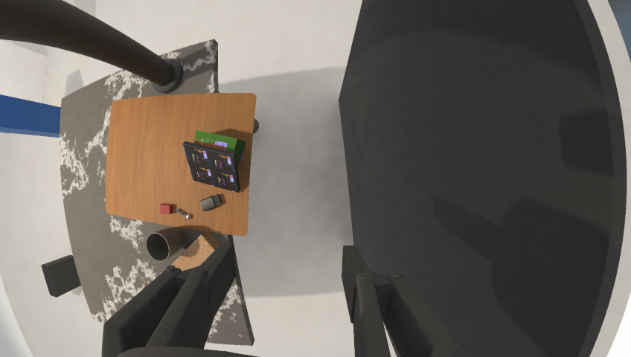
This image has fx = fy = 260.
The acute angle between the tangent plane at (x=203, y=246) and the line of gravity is 90°.
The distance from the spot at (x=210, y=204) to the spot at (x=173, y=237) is 0.115 meters.
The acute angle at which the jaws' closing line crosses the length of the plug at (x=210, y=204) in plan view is 21°.
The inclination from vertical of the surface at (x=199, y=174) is 44°.
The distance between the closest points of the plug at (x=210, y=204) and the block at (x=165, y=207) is 0.083 meters.
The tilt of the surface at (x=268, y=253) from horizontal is 0°.
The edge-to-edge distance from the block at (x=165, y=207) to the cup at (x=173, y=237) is 0.031 meters.
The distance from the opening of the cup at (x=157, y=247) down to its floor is 0.094 meters.
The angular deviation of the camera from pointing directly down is 2°.
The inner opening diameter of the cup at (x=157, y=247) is 0.061 meters.
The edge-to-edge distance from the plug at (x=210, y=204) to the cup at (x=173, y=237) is 0.078 meters.
